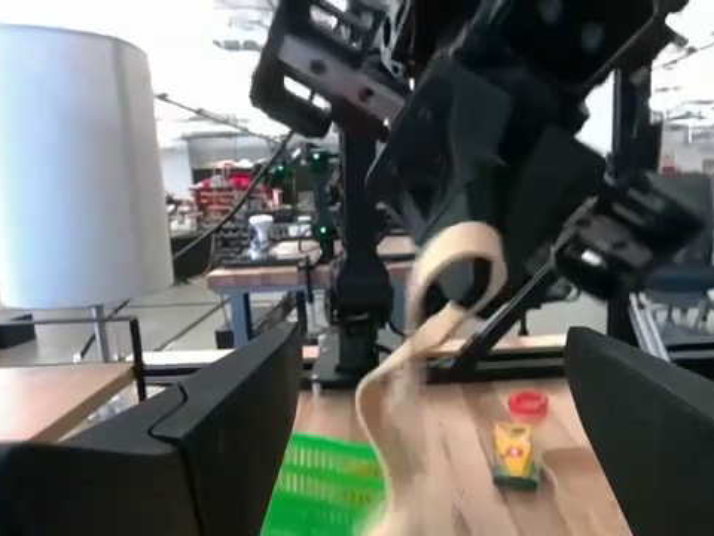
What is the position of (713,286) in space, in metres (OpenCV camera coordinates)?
(1.861, 0.097, 2.358)

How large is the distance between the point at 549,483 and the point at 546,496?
2.1 cm

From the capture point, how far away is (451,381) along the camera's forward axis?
65.1cm

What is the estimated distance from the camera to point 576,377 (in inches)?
3.90

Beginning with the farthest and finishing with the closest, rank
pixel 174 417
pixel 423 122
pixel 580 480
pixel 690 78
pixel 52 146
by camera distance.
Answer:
pixel 690 78 > pixel 52 146 > pixel 580 480 > pixel 423 122 > pixel 174 417

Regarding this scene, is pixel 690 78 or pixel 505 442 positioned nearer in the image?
pixel 505 442

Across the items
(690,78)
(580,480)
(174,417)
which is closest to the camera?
(174,417)

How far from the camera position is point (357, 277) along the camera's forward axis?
0.618 metres

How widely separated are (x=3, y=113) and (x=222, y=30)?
3499 mm

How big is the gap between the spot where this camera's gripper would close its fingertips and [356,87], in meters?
0.112

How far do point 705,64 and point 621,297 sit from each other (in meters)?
3.651

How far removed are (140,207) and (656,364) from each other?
1.626ft

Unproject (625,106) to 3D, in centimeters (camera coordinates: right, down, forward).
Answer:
(34.0, -20.5, 58.3)

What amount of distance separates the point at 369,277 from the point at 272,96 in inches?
17.31

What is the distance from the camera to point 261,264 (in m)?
1.968

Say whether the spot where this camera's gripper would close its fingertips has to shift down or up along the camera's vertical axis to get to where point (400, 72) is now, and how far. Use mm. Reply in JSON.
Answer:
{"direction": "up", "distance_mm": 94}

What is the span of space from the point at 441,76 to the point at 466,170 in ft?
0.112

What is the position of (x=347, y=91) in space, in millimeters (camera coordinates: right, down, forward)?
(-3, -65, 178)

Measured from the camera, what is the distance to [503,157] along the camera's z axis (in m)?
0.163

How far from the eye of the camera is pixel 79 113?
1.479 feet

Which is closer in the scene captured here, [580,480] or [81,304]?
[580,480]

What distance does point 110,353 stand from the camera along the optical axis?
546mm

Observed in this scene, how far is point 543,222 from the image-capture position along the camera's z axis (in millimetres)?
154

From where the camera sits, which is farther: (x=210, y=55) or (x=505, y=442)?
(x=210, y=55)

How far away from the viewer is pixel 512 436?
0.466 meters

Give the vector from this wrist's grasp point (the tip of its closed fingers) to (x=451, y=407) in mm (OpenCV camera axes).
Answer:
(97, 149, 468)

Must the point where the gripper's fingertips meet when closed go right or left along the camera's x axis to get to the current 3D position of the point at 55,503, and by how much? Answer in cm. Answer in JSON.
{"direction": "left", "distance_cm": 4.2}
